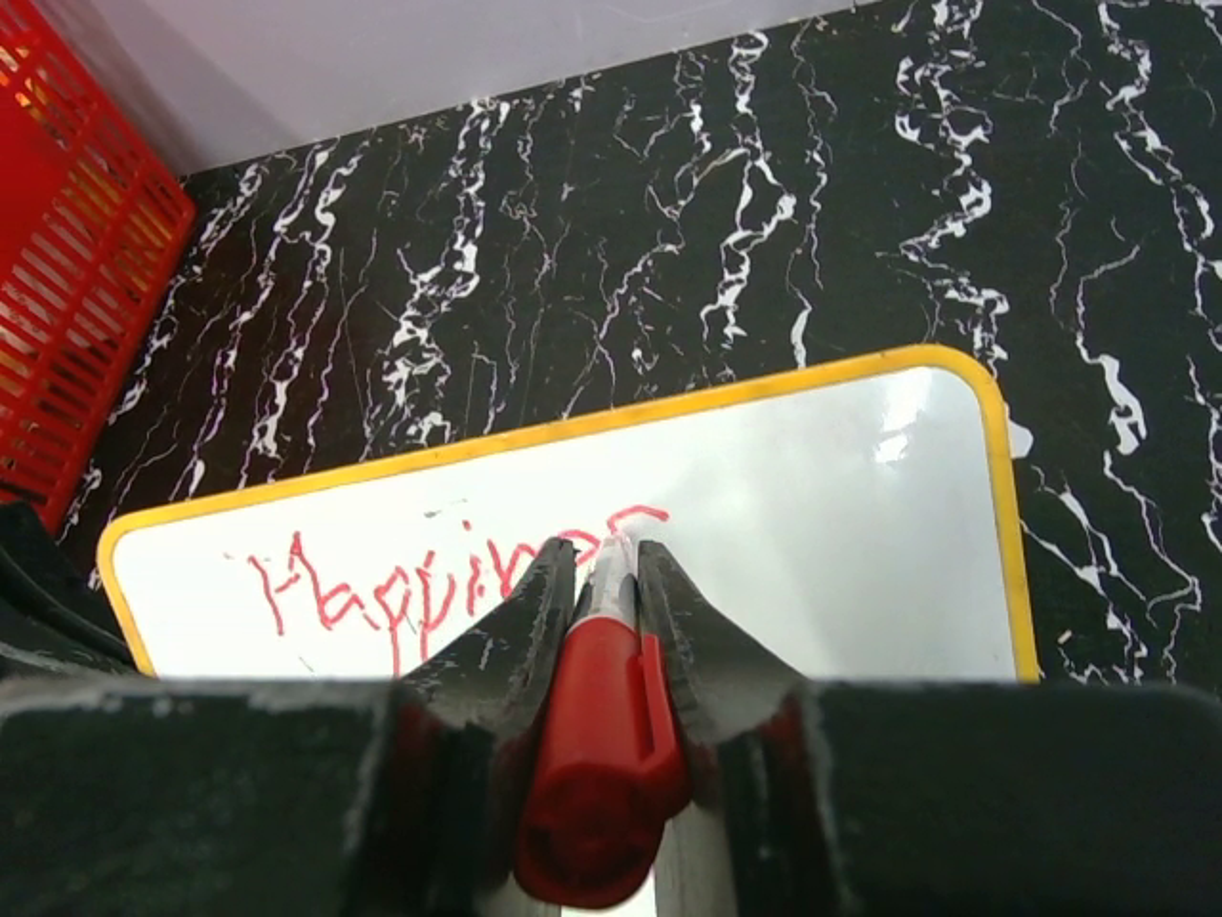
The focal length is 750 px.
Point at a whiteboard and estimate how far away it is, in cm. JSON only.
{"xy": [833, 505], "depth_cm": 21.2}
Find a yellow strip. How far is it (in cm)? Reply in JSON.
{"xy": [927, 354], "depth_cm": 19.9}
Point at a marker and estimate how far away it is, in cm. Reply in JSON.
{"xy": [608, 788], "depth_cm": 6.6}
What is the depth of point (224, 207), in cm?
66.2
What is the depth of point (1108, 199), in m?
0.38
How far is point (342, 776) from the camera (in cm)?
3.2
